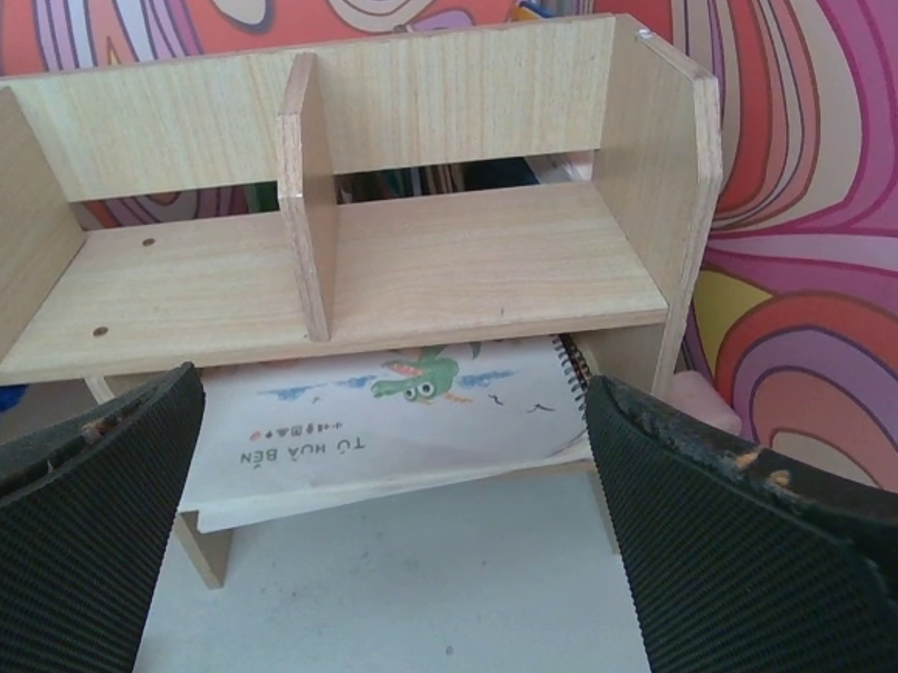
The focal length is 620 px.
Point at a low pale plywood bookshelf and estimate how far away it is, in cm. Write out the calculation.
Position in the image: (34, 298)
Opposite edges: (312, 46), (313, 355)
Apparent size = sqrt((313 - 312)**2 + (355 - 46)**2) = 309 px
True size ~ 18.3 cm
Depth = focal length * true size / apparent size = 620 * 18.3 / 309 = 36.7 cm
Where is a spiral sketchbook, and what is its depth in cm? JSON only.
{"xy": [303, 436], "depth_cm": 42.5}
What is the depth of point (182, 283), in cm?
38.4
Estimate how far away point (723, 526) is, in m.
0.088
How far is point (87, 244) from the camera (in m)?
0.433
